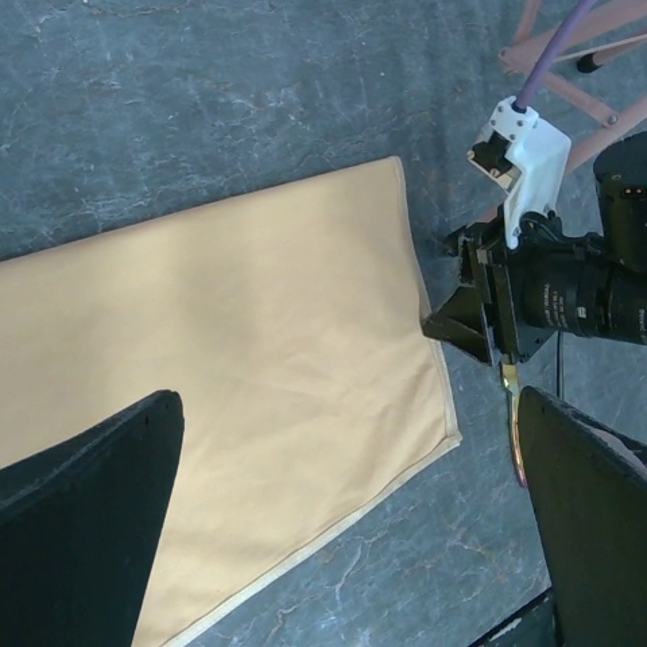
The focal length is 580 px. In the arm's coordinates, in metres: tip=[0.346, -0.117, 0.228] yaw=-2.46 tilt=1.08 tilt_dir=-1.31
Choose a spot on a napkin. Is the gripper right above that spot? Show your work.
Napkin: pixel (178, 352)
Where the gripper would land: (111, 378)
Offset right in the image ≈ 0.038 m
Offset up in the image ≈ 0.014 m
Image right, in the arm's axes = (cos(yaw), sin(yaw)) = (cos(-2.46), sin(-2.46)) = (-0.777, -0.630)
Image up, in the arm's axes = (-sin(yaw), cos(yaw)) = (0.630, -0.777)
Move = offset right * image right + offset up * image up = 0.038 * (-0.777, -0.630) + 0.014 * (0.630, -0.777) = (-0.021, -0.035) m
New position = tip + move = (0.346, -0.117) + (-0.021, -0.035) = (0.325, -0.152) m
Length of the move = sqrt((-0.021)^2 + (-0.035)^2) = 0.041 m
Lined up (within 0.02 m)? 0.041 >= 0.02, so no
